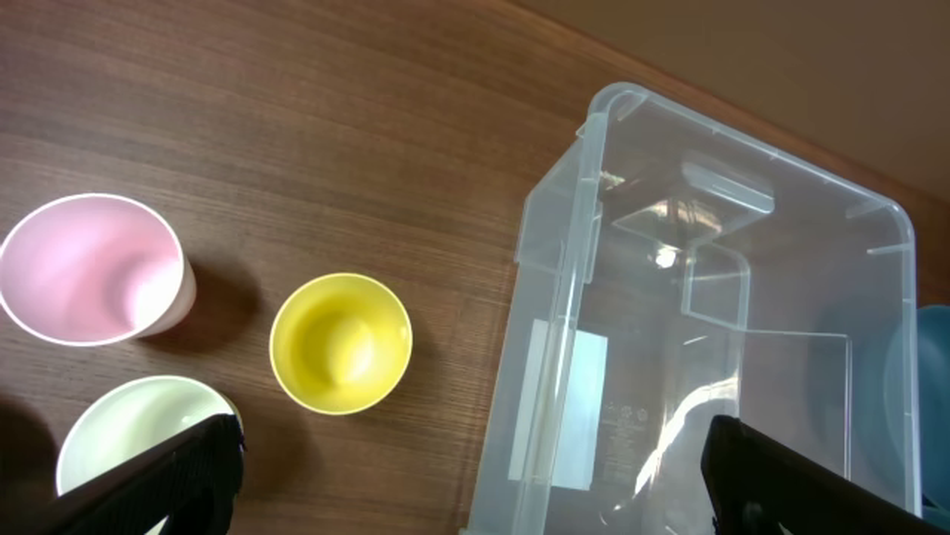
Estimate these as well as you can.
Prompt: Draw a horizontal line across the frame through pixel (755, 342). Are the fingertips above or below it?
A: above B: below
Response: B

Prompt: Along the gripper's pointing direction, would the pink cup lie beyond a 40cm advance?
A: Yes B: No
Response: B

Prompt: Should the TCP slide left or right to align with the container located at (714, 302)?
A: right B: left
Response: A

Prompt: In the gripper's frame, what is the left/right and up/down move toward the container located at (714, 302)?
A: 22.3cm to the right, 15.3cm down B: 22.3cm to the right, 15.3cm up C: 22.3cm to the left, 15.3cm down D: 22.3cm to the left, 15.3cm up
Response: A

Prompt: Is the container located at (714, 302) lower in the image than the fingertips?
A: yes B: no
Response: B

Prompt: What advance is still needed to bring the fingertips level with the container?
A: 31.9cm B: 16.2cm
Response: A

